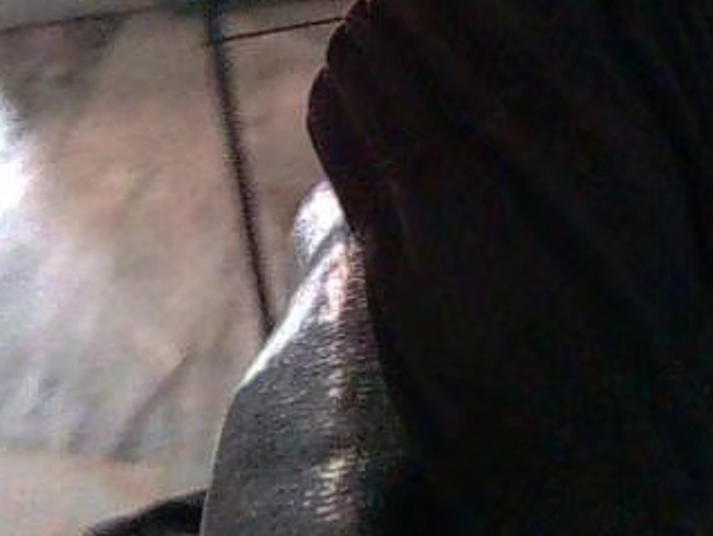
Prompt: From the camera, how far is pixel 21,521? Give it in centimeters.
Response: 89.3

Prompt: From the camera, how far is pixel 30,364? Give it in centimeters.
Response: 101.6

Prompt: From the camera, how far is pixel 3,225? Give it in centimeters.
Response: 116.4

Prompt: From the camera, how far is pixel 252,220? Give it in centimeters.
Response: 99.6

Prompt: From the camera, how far is pixel 88,393? Give it in centimeters.
Response: 99.2

